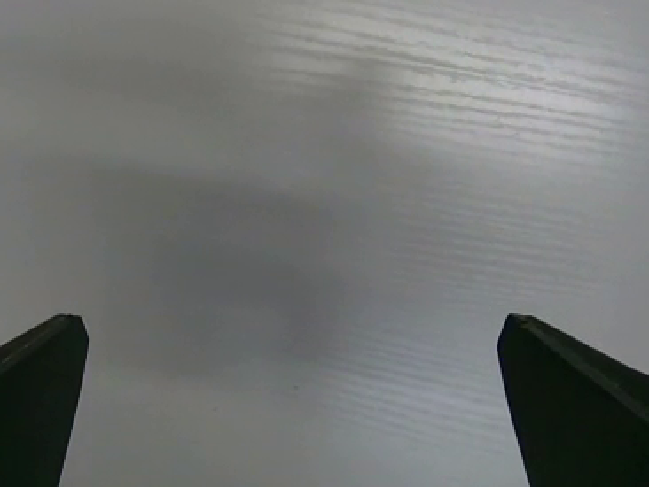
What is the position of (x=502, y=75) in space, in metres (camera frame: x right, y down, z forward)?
(0.067, -0.064, 0.263)

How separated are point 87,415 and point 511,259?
0.19 m

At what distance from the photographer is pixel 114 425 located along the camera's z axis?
301 millimetres

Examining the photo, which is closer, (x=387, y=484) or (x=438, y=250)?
(x=438, y=250)

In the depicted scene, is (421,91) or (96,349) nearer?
(421,91)

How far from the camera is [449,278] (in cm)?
28.1

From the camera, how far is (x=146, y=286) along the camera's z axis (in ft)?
0.94

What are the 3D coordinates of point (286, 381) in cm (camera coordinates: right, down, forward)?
(-1.6, 5.8, 29.3)

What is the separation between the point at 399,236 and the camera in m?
0.28

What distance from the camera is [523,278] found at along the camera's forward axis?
0.918ft

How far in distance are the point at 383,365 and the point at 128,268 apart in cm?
11.3

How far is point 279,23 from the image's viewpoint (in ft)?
0.86

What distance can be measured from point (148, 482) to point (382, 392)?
0.365 ft

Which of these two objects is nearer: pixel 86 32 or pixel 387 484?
pixel 86 32

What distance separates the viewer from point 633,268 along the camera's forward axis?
27.7 cm

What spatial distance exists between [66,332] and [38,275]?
0.550 feet

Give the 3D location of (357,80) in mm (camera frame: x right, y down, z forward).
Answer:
(12, -62, 266)

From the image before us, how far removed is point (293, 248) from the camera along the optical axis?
0.921 ft

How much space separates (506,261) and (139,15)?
0.17 meters

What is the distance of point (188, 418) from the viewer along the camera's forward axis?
29.9cm

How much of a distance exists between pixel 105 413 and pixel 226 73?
154 mm
